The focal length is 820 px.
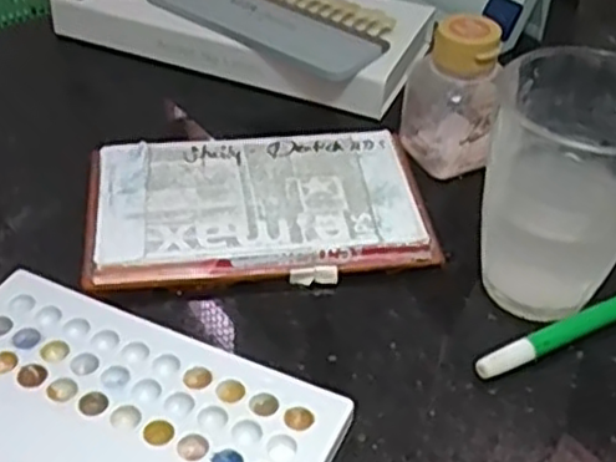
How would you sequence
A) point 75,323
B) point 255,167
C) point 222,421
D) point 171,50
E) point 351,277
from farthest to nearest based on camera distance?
1. point 171,50
2. point 255,167
3. point 351,277
4. point 75,323
5. point 222,421

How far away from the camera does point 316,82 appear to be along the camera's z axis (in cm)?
43.4

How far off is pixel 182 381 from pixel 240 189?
10.9 cm

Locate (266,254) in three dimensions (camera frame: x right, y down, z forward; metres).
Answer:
(-0.018, 0.010, 0.348)

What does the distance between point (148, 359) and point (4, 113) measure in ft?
0.65

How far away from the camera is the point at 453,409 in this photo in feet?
1.01

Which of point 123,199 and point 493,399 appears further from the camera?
point 123,199

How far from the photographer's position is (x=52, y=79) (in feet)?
1.56

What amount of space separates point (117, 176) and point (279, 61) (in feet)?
0.40

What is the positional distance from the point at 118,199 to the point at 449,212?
0.15m

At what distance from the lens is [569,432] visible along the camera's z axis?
30.1cm

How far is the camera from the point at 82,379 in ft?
0.97

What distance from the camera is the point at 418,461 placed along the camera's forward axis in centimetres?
29.0

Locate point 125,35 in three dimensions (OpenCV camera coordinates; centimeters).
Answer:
(-10.6, -11.4, 47.6)

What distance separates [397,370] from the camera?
1.049ft

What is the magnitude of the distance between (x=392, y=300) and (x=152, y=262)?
0.336 ft

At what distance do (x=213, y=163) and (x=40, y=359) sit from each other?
13.1cm

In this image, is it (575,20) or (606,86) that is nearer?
(606,86)

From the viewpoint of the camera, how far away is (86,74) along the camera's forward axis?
0.48 meters

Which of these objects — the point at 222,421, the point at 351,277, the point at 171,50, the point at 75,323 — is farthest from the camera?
the point at 171,50

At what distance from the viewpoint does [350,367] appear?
319 mm

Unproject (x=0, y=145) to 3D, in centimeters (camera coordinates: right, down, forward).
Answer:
(-15.5, -4.3, 40.8)

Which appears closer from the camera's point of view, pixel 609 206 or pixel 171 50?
pixel 609 206
